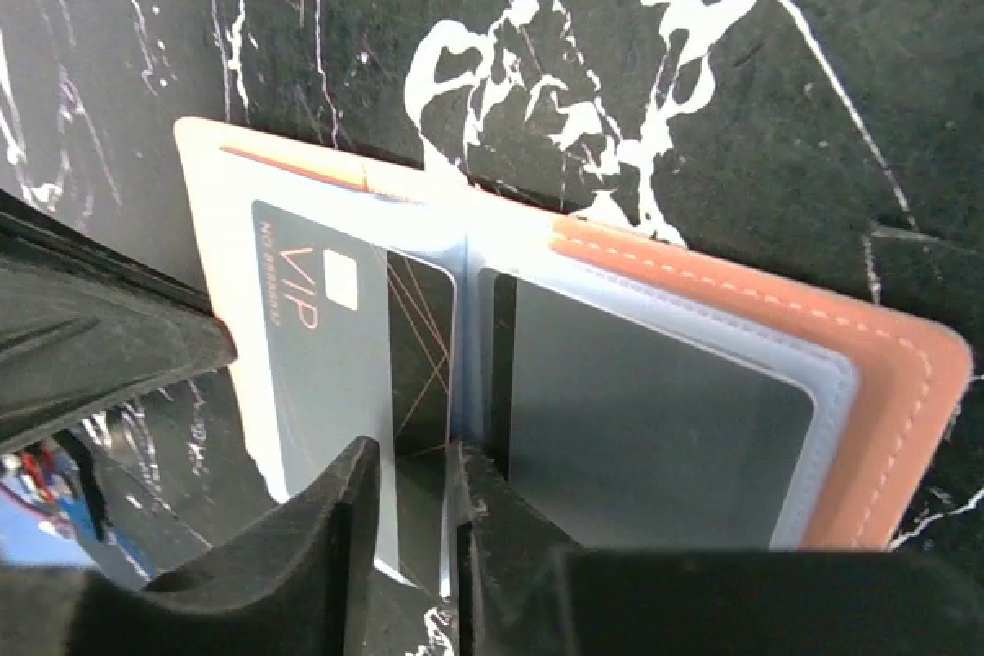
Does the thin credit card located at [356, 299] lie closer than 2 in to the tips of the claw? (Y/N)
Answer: Y
